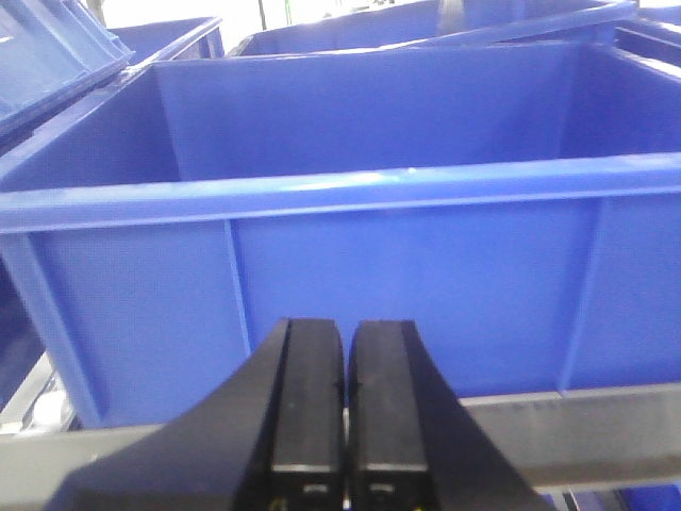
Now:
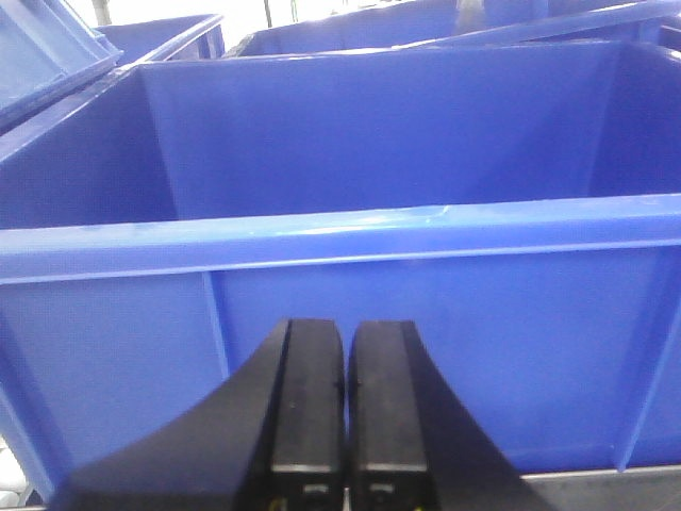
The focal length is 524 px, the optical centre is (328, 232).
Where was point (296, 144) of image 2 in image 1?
[293, 134]
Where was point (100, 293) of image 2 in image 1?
[140, 237]
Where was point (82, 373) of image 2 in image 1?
[122, 307]
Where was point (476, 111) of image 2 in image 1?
[453, 103]
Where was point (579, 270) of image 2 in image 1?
[517, 219]
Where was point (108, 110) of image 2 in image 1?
[127, 101]
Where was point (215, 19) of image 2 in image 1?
[214, 22]
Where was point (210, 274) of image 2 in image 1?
[222, 221]
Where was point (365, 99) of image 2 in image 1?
[354, 93]
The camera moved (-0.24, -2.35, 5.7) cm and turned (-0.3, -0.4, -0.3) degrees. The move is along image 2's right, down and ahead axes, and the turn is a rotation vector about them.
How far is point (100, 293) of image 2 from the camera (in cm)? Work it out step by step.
Same point in image 1: (140, 237)
Lens distortion: small
With the camera's turn undone = (140, 237) rotated by (0.3, 0.4, 0.3) degrees = (144, 233)
Shift in y = 233 - 293 = -60 px
Pixels from centre = 233 - 232 = 1 px
Depth = (focal length * move down - pixels from centre * move ahead) / shift = (524 * (-2.35) - 1 * 5.7) / (-60) = (-1231.4 - 5.7) / (-60) = -1237.1 / (-60) = 20.6 cm
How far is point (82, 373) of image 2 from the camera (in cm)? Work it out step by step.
Same point in image 1: (122, 307)
Lens distortion: small
With the camera's turn undone = (122, 307) rotated by (0.3, 0.4, 0.3) degrees = (126, 303)
Shift in y = 303 - 373 = -70 px
Pixels from centre = 303 - 232 = 71 px
Depth = (focal length * move down - pixels from centre * move ahead) / shift = (524 * (-2.35) - 71 * 5.7) / (-70) = (-1231.4 - 404.7) / (-70) = -1636.1 / (-70) = 23.4 cm
